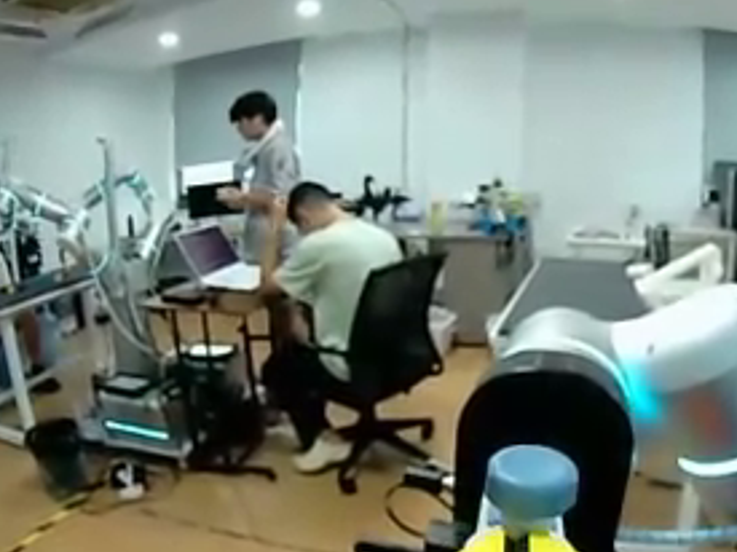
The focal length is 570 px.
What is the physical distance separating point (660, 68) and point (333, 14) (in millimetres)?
2832

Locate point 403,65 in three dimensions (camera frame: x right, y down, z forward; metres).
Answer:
(0.244, -1.928, 4.991)

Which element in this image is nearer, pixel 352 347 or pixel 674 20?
pixel 352 347

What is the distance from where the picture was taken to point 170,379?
2.466m

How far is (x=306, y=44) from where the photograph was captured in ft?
17.247

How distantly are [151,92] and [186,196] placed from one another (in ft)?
4.087

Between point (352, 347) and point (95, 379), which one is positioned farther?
point (95, 379)

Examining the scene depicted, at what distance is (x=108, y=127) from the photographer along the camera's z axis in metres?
5.218

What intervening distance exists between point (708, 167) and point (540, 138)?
1.515m

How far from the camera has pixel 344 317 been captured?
80.12 inches

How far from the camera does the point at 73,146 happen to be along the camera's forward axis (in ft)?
15.771

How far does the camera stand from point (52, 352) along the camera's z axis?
3679mm

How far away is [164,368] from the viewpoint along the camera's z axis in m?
2.588

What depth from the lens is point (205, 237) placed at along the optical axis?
246.2 centimetres

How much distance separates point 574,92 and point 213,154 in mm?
3651

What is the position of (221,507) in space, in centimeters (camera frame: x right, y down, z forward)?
(-60.3, 85.6, 201.6)

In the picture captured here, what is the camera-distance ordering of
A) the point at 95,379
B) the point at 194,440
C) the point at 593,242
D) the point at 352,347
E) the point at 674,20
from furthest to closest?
the point at 674,20 > the point at 593,242 > the point at 95,379 > the point at 194,440 > the point at 352,347

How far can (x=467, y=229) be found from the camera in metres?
3.625

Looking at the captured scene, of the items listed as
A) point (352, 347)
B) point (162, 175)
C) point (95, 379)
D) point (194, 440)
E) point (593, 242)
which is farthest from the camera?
point (162, 175)

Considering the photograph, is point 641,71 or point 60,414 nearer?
point 60,414

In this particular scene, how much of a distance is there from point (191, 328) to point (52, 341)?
112.3 centimetres

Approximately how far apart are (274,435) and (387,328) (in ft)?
3.158

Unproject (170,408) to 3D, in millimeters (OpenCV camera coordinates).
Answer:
(-855, 526, 2256)
